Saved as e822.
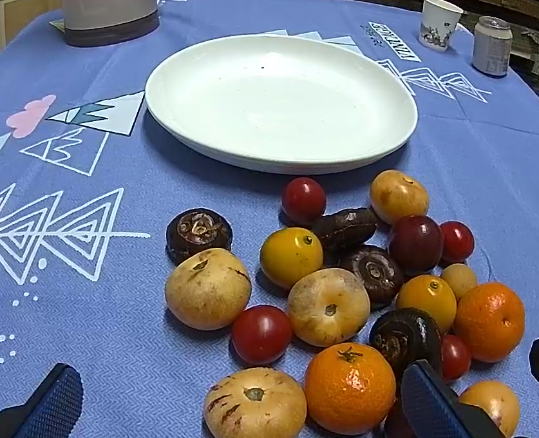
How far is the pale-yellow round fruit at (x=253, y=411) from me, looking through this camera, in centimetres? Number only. 15.5
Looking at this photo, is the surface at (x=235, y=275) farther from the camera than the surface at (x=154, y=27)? no
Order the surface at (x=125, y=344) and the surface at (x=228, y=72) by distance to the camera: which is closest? surface at (x=125, y=344)
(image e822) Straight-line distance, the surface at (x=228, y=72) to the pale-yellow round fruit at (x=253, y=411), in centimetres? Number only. 36.9
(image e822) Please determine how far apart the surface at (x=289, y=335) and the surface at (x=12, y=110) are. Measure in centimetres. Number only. 40.7
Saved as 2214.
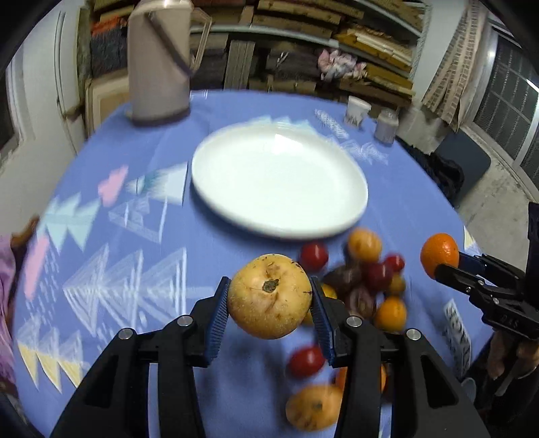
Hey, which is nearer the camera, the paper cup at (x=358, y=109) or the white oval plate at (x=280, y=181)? white oval plate
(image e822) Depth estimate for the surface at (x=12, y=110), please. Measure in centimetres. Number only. 38.2
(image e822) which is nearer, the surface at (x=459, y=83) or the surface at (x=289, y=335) surface at (x=289, y=335)
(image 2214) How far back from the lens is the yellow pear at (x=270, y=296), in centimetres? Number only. 9.5
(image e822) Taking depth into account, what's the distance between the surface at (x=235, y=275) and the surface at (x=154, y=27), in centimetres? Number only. 51.9
